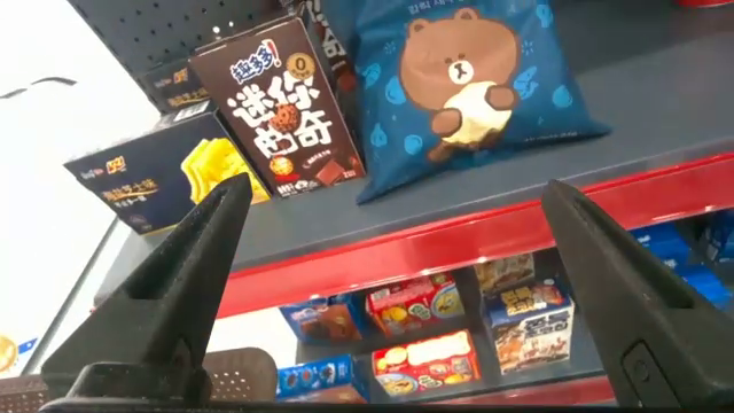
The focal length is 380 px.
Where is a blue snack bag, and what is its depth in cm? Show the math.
Position in the image: (470, 93)
Opposite edges: (359, 98), (563, 60)
Span in pixels = sqrt((563 - 359)**2 + (98 - 60)**2) = 208 px
Physical span ~ 14.8 cm
Depth = focal length * physical span / span in pixels = 380 * 14.8 / 208 = 27.0 cm
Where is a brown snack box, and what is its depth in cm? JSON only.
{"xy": [258, 69], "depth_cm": 27.3}
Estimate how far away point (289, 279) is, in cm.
31.8
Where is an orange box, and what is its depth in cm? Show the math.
Position in the image: (421, 366)
Opposite edges: (375, 377), (475, 354)
Span in pixels = sqrt((475 - 375)**2 + (377 - 354)**2) = 103 px
Physical span ~ 14.5 cm
Depth = focal length * physical span / span in pixels = 380 * 14.5 / 103 = 53.5 cm
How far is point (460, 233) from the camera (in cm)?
28.8
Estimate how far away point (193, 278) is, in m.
0.09
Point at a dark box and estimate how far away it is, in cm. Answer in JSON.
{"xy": [154, 176], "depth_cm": 34.5}
